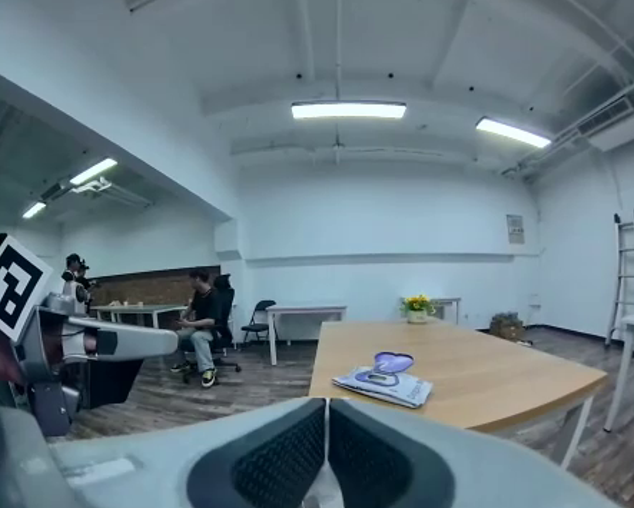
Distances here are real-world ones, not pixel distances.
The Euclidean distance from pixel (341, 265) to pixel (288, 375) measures 1.85 m.
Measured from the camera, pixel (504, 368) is 0.42 m away.
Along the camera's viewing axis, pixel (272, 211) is 3.51 m out.
